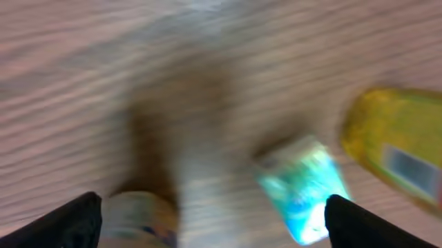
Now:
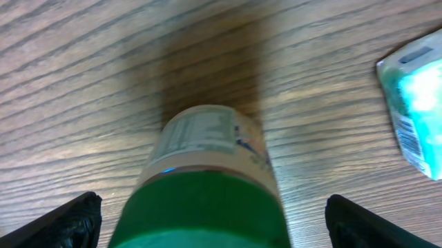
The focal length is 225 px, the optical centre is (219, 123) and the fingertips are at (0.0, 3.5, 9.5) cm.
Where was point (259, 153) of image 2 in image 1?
[159, 235]
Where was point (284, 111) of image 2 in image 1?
[202, 192]
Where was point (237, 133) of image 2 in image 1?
[145, 219]
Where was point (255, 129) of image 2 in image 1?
[169, 210]
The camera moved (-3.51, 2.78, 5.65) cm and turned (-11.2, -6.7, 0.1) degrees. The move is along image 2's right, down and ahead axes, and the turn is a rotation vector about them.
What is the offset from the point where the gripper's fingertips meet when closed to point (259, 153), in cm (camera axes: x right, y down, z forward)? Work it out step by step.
In image 1: (159, 235)
Lens distortion: small
Without the rotation = (159, 235) rotated by (11.2, 6.7, -0.1) degrees = (190, 183)
Parallax in x = 190 - 259 = -69 px
Pixels from centre = 190 - 219 = -29 px
Depth = (focal length · move right - pixels from centre · move ahead) / parallax = (225 · (-3.51) - (-29) · 5.65) / (-69) = (-789.75 - (-163.85)) / (-69) = -625.9 / (-69) = 9.1 cm
Right of the camera = (x - centre x) · depth / focal length = (259 - 219) · 9.1 / 225 = 1.6 cm
Down from the camera = (y - centre y) · depth / focal length = (153 - 123) · 9.1 / 225 = 1.2 cm
Offset = (right, down, depth) - fingertips = (1.6, 1.2, 9.1) - (0.0, 3.5, 9.5) = (1.6, -2.3, -0.4) cm
Between the fingers? no
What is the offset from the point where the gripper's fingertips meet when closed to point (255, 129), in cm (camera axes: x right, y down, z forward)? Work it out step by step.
In image 1: (169, 210)
Lens distortion: small
Without the rotation = (169, 210) rotated by (11.2, 6.7, -0.1) degrees = (198, 161)
Parallax in x = 198 - 255 = -57 px
Pixels from centre = 198 - 219 = -21 px
Depth = (focal length · move right - pixels from centre · move ahead) / parallax = (225 · (-3.51) - (-21) · 5.65) / (-57) = (-789.75 - (-118.65)) / (-57) = -671.1 / (-57) = 11.8 cm
Right of the camera = (x - centre x) · depth / focal length = (255 - 219) · 11.8 / 225 = 1.9 cm
Down from the camera = (y - centre y) · depth / focal length = (129 - 123) · 11.8 / 225 = 0.3 cm
Offset = (right, down, depth) - fingertips = (1.9, 0.3, 11.8) - (0.0, 3.5, 9.5) = (1.9, -3.2, 2.3) cm
Between the fingers? no
